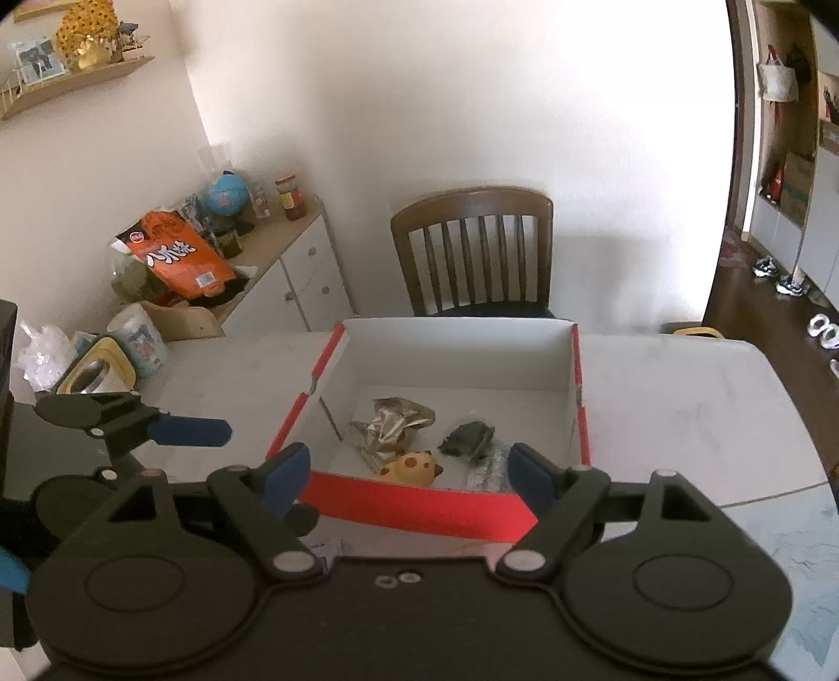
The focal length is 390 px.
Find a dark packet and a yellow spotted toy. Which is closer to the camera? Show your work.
Dark packet: pixel (466, 435), depth ≈ 41.0 cm
Yellow spotted toy: pixel (411, 467), depth ≈ 37.2 cm
Compare the depths: 37.2 < 41.0
Answer: yellow spotted toy
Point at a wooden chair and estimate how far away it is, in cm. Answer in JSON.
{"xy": [475, 251], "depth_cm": 111.7}
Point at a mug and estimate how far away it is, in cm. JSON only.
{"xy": [138, 340], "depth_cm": 62.8}
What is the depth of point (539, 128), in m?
0.876
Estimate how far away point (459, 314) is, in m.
1.178
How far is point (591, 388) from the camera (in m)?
0.460
